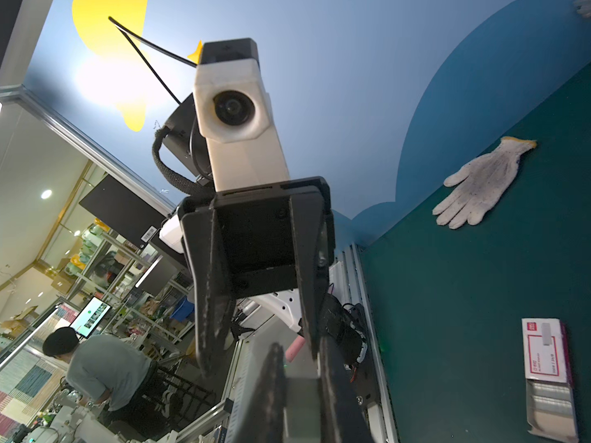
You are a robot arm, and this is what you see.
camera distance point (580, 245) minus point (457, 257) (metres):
-0.145
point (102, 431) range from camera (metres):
0.903
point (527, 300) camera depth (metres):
0.395
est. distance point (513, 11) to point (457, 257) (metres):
0.495
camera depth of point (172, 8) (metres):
0.580
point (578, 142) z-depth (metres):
0.461
